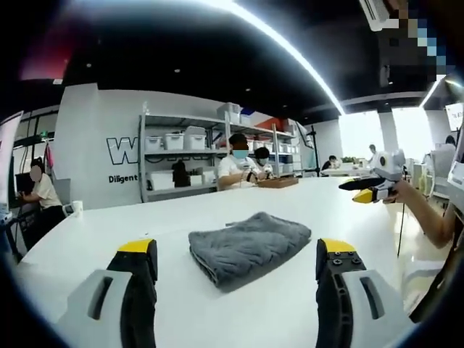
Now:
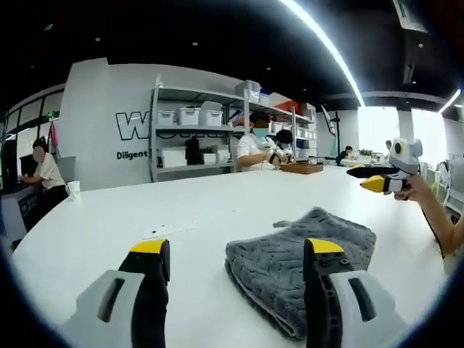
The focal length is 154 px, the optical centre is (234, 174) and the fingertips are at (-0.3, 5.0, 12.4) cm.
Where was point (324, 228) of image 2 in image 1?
[262, 225]
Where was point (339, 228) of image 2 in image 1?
[274, 225]
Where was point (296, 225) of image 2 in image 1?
[241, 223]
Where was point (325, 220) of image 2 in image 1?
[265, 219]
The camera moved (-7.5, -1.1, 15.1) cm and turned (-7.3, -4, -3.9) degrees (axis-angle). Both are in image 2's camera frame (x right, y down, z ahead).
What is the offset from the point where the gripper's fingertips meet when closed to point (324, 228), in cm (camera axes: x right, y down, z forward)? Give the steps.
Match in image 1: (262, 225)
Lens distortion: too large to triangulate
Estimated depth: about 23.8 cm
Right of the camera: about 16.8 cm
Down from the camera: about 10.2 cm
Offset = (right, down, depth) - fingertips = (16.8, 10.2, 23.8) - (-0.3, 5.0, 12.4) = (17.1, 5.2, 11.4) cm
If I closed now, would that point be between the fingertips? no
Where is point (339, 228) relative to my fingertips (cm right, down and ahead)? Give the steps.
Match in image 1: (274, 225)
Lens distortion: too large to triangulate
Estimated depth: about 22.4 cm
Right of the camera: about 19.6 cm
Down from the camera: about 10.2 cm
Offset = (right, down, depth) - fingertips = (19.6, 10.2, 22.4) - (-0.3, 5.0, 12.4) = (19.9, 5.2, 10.0) cm
If I closed now, would that point be between the fingertips? no
